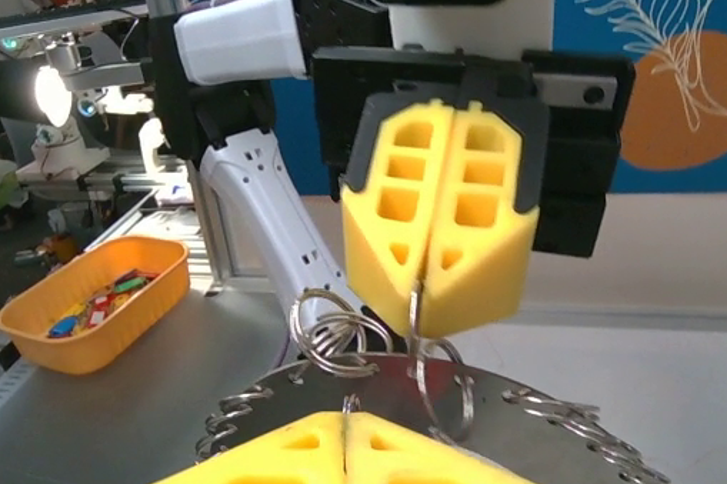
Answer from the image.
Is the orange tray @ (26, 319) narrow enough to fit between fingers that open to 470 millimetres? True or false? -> True.
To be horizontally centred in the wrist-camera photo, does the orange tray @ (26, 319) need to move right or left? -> right
